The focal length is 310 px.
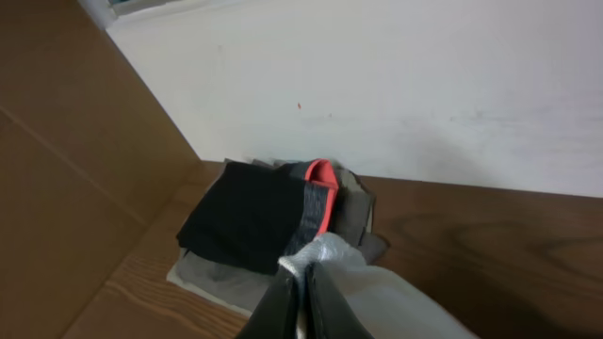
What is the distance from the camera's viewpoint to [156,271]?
1.947ft

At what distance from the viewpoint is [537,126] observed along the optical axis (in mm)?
401

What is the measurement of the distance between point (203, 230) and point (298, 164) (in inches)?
7.49

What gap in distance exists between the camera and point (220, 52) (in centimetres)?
51.6

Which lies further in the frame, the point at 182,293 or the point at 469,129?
the point at 182,293

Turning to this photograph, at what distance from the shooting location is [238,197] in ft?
1.695

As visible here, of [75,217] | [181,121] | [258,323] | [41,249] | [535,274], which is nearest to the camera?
[258,323]

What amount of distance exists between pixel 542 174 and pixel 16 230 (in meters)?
0.822

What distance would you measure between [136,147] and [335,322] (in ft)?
2.294

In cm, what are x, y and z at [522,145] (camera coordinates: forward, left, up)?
(43.1, -31.1, 3.5)

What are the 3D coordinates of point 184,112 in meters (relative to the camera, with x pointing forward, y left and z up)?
(0.684, 0.268, 0.129)

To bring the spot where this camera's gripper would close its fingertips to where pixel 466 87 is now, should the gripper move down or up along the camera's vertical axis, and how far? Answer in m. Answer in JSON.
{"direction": "up", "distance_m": 0.143}

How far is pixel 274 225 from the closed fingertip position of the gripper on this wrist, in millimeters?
377

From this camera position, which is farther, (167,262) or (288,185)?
(167,262)

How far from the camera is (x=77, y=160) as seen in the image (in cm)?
55.1

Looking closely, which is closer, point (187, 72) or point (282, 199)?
point (282, 199)

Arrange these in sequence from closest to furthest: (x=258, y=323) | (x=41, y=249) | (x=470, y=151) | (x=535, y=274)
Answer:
(x=258, y=323) → (x=535, y=274) → (x=470, y=151) → (x=41, y=249)

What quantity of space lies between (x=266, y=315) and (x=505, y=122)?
1.518ft

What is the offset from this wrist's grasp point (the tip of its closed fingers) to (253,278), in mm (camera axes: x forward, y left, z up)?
(351, 72, -124)

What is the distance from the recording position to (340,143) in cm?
56.7

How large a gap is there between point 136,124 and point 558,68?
0.712 m

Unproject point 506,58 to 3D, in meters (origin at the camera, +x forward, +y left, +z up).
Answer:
(0.356, -0.238, 0.131)

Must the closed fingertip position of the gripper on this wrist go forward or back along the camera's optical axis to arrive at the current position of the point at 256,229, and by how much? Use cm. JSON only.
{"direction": "forward", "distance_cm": 37.6}

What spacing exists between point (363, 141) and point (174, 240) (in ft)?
1.424

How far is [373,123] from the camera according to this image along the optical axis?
504 millimetres

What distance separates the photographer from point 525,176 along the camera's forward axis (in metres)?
0.467

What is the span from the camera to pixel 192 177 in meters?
0.772
